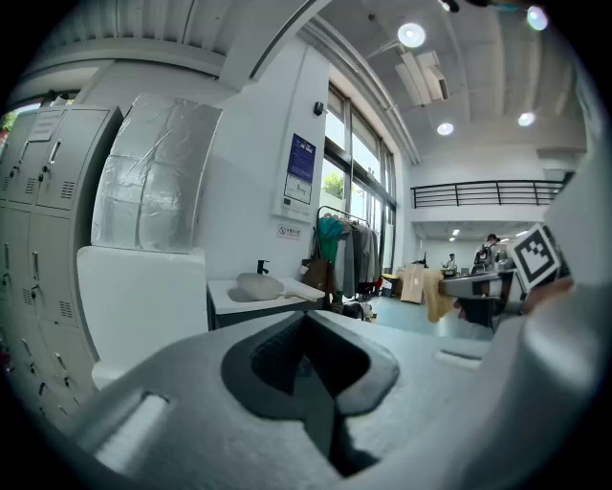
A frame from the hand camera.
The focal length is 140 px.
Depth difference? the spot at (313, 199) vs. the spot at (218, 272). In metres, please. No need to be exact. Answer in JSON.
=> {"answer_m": 0.5}
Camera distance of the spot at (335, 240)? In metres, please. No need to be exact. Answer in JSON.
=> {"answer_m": 1.5}
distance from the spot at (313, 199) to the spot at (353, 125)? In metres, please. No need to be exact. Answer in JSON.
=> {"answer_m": 2.7}
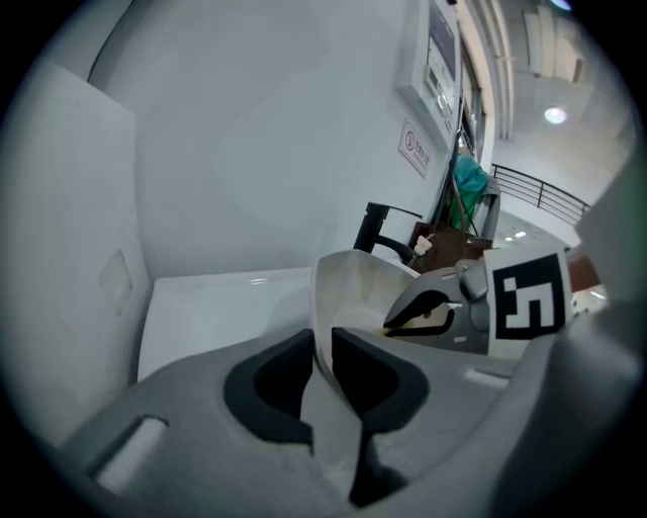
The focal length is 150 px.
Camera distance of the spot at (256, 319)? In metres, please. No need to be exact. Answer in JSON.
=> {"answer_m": 0.2}
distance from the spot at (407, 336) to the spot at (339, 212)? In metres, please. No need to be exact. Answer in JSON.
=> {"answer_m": 0.3}
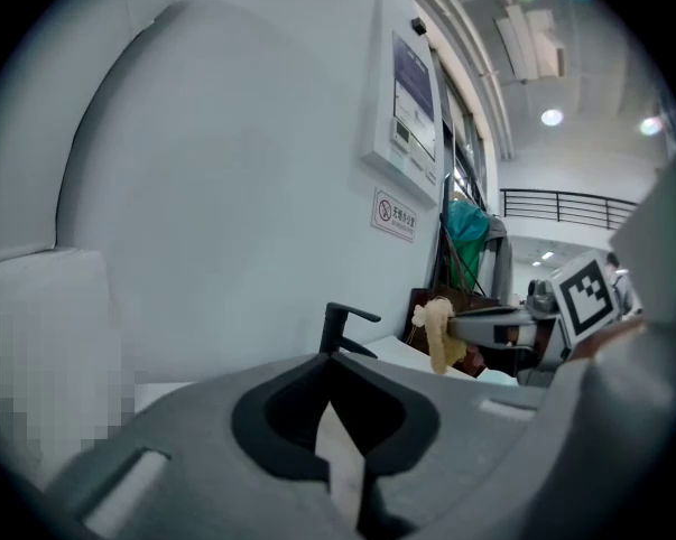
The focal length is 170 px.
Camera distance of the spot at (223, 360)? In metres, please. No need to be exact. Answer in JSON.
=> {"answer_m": 0.3}
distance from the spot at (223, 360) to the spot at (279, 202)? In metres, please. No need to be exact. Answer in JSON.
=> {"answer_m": 0.3}
